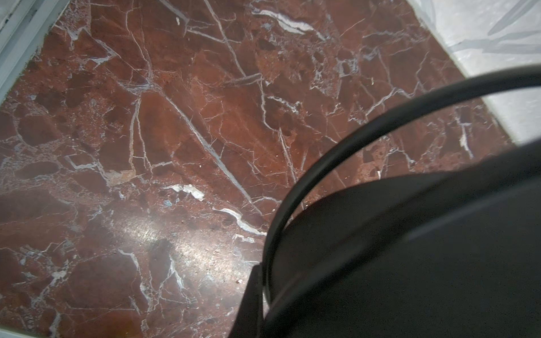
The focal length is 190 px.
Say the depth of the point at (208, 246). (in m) 0.293 m
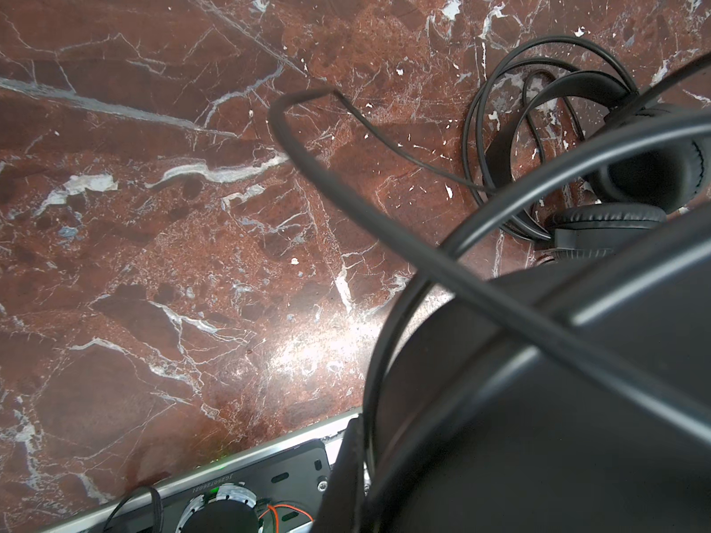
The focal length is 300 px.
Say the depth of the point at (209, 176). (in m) 0.253 m
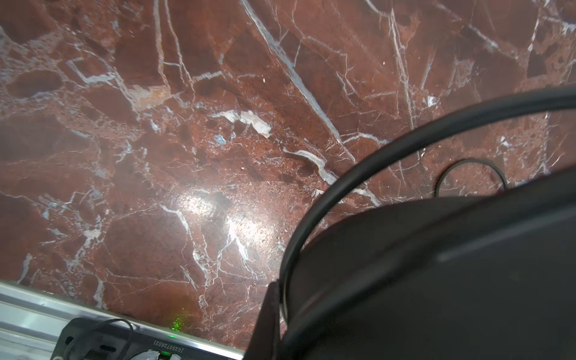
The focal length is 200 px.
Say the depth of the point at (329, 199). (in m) 0.071 m
